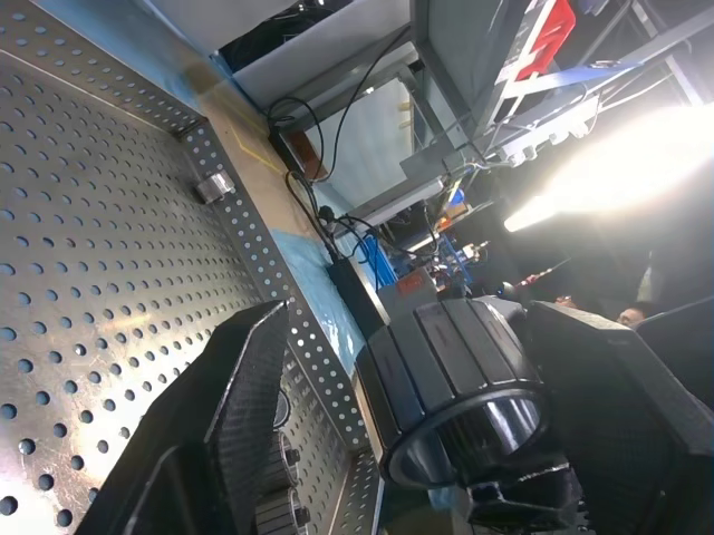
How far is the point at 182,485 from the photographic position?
0.206 feet

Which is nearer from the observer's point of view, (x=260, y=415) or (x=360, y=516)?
(x=260, y=415)

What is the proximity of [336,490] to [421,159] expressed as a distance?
2.707ft

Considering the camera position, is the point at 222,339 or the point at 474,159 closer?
the point at 222,339

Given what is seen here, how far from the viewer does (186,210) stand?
39.3cm

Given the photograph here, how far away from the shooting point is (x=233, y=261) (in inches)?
17.10

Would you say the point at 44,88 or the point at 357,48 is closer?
the point at 44,88

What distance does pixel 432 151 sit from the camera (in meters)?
1.046

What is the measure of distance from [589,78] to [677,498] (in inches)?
43.09

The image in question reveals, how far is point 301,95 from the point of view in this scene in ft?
3.369

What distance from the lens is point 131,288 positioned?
261 mm

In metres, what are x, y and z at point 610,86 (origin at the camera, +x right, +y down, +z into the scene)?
(0.612, -0.448, 1.044)

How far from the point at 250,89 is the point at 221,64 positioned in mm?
83

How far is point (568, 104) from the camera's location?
3.303ft

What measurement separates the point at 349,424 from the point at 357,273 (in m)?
0.410

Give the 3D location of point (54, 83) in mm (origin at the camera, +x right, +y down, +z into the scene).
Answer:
(-203, -128, 293)

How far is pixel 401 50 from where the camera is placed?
41.70 inches
